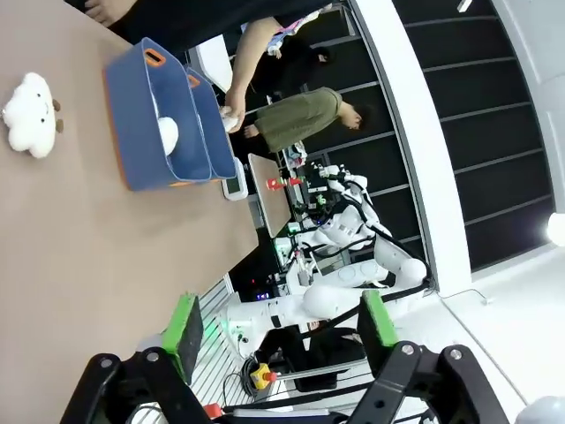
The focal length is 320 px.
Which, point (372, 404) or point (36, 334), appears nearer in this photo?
point (372, 404)

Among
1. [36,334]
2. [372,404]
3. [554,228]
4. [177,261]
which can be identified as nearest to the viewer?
[372,404]

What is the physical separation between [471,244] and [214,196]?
451.6 centimetres

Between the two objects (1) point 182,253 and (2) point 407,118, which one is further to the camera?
(2) point 407,118

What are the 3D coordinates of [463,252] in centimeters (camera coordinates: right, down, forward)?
(268.0, 52.2, 418.6)

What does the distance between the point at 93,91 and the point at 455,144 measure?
4.59 meters

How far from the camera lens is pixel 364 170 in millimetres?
4635

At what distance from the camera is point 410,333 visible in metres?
3.71

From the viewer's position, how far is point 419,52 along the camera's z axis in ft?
12.63

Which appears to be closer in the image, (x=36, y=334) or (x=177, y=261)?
(x=36, y=334)

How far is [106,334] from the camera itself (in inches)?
14.41

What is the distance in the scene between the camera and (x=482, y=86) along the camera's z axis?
377.7 cm

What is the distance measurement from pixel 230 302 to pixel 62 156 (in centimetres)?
89.0

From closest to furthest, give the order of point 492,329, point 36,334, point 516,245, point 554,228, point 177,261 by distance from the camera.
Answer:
point 36,334 < point 177,261 < point 492,329 < point 554,228 < point 516,245

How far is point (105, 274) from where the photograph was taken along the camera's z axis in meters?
0.40

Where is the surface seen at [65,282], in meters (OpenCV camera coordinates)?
(-0.264, 0.080, 0.323)

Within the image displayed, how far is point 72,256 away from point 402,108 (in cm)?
440.7

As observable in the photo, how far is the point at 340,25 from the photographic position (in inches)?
162.10

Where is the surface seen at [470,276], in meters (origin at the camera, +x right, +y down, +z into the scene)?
(2.837, 0.894, 4.208)

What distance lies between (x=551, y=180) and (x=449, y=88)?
2281 mm

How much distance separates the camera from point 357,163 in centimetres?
463.0

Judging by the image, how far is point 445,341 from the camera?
3194 mm

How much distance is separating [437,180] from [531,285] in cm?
202.5
